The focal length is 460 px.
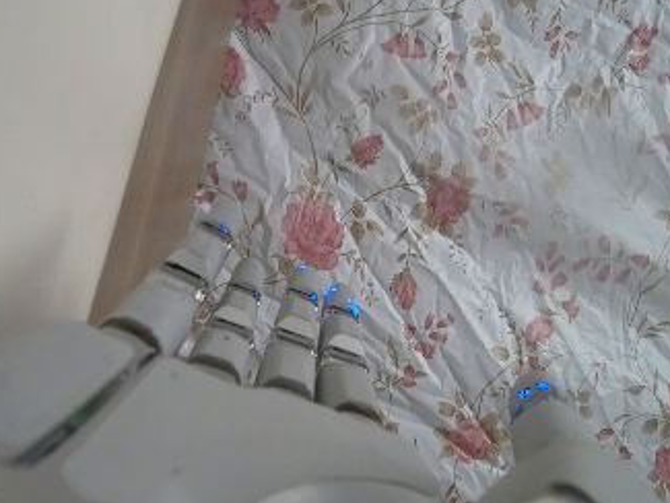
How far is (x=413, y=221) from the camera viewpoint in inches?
23.05

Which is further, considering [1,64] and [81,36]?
[81,36]

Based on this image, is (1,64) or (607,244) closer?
(1,64)

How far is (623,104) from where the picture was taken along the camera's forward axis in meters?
0.626

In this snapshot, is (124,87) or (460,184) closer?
(124,87)

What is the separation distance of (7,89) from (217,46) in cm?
39.2

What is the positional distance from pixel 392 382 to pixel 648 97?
1.581ft

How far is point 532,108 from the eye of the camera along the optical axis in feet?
2.005

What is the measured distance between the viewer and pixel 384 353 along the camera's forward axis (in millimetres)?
556

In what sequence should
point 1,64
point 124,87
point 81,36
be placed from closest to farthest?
point 1,64, point 81,36, point 124,87

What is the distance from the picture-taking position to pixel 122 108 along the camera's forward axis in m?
0.239

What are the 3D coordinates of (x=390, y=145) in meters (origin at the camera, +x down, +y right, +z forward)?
(-0.120, 0.068, 0.584)

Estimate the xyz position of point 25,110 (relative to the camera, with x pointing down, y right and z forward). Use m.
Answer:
(-0.044, -0.106, 0.159)

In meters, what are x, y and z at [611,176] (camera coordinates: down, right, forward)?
(-0.089, 0.363, 0.623)

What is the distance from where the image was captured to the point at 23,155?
162 mm

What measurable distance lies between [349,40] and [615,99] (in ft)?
1.167

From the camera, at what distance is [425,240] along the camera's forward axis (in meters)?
0.585

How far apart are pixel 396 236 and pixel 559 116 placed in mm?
260

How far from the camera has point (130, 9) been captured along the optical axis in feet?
0.756

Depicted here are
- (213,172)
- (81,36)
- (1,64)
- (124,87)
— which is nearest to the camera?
(1,64)

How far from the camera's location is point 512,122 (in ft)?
1.984

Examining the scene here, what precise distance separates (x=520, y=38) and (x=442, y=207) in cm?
22.6

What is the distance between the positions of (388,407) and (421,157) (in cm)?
28.8
